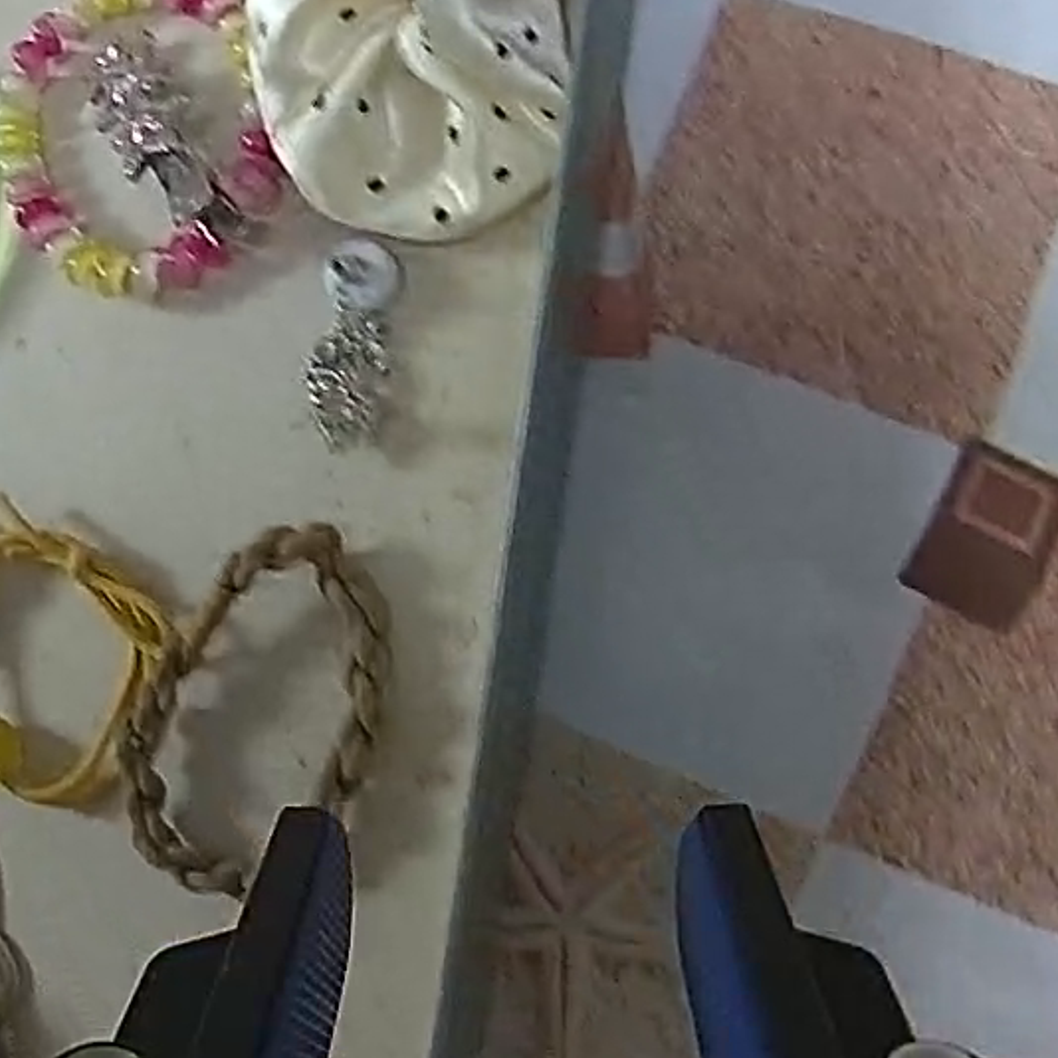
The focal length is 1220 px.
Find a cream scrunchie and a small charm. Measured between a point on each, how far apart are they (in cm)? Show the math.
Cream scrunchie: at (423, 96), depth: about 19.1 cm
Small charm: at (357, 363), depth: about 20.3 cm
Gap across the image: about 4.5 cm
Depth gap = 20.3 - 19.1 = 1.2 cm
Distance = sqrt(gap across the image^2 + depth gap^2) = sqrt(4.5^2 + 1.2^2) = 4.7 cm
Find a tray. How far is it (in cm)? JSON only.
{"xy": [159, 434], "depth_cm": 21.3}
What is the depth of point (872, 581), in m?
0.182
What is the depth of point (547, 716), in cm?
19.6
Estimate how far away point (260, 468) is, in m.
0.207
